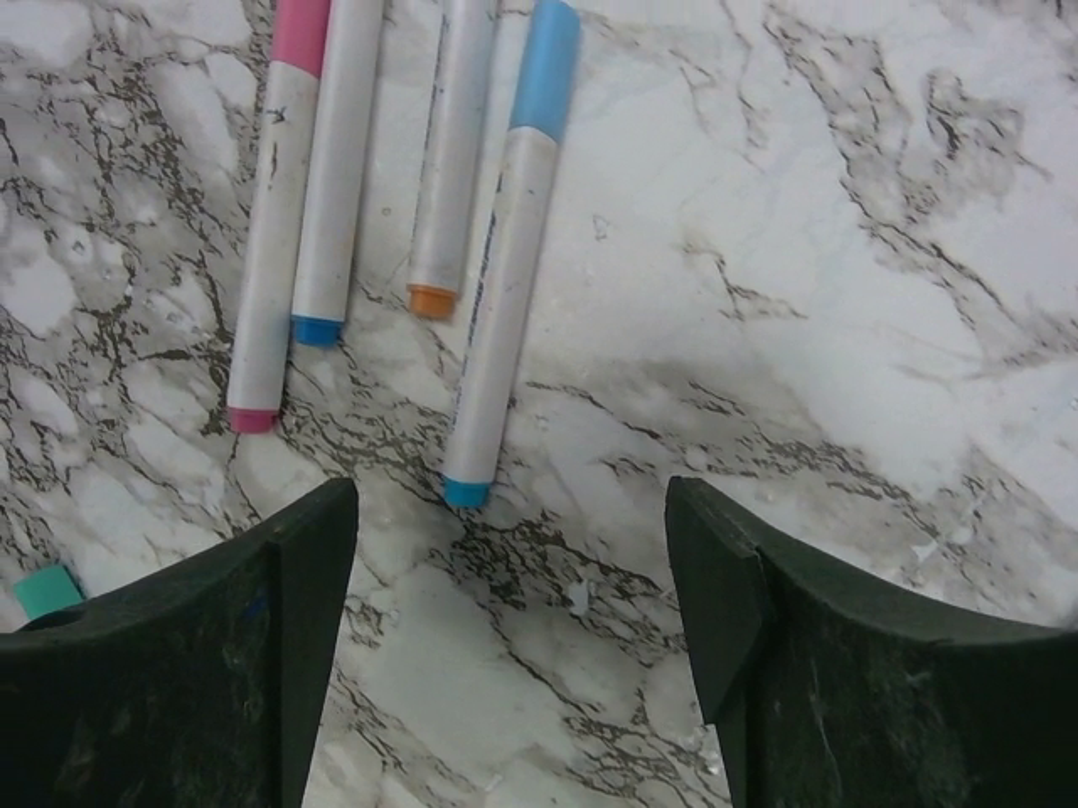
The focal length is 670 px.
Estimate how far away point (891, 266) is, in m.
0.158
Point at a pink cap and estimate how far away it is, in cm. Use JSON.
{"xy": [309, 29], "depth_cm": 16.3}
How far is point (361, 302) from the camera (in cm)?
17.4
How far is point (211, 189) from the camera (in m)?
0.176
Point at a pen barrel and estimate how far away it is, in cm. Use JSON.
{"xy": [529, 160], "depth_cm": 15.8}
